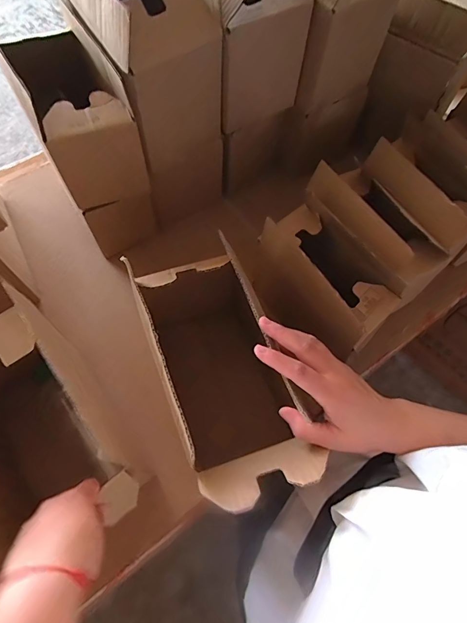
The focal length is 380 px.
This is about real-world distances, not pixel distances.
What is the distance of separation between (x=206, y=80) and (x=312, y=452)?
18.10 inches

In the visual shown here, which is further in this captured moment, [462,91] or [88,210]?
[462,91]

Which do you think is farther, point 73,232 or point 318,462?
point 73,232

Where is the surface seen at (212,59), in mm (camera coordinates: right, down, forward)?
(-26, -315, 453)

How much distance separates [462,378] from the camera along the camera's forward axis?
1.313 m

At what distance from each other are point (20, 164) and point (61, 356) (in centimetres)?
44.7

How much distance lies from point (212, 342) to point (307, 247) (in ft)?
0.687

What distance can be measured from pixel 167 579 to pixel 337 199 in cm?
115.8

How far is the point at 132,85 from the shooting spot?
40.3 cm

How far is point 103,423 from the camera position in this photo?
0.531 m

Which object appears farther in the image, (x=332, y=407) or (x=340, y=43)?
(x=340, y=43)

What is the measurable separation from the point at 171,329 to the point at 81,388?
0.490 ft

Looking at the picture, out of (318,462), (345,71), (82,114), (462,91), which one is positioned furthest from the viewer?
(462,91)

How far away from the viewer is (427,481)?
0.319 m

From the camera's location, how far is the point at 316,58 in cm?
53.2

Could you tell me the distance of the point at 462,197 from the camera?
581mm

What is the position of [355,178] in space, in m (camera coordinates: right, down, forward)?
(0.184, -0.200, 0.554)

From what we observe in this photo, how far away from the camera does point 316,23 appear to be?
47.1 cm

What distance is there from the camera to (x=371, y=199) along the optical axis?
0.551 m

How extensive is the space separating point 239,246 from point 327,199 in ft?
0.702

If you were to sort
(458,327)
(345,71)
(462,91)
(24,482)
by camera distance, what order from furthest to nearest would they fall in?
(458,327) > (462,91) > (345,71) > (24,482)

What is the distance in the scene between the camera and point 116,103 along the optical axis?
439 mm

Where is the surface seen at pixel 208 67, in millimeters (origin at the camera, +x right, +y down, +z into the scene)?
(-32, -309, 460)
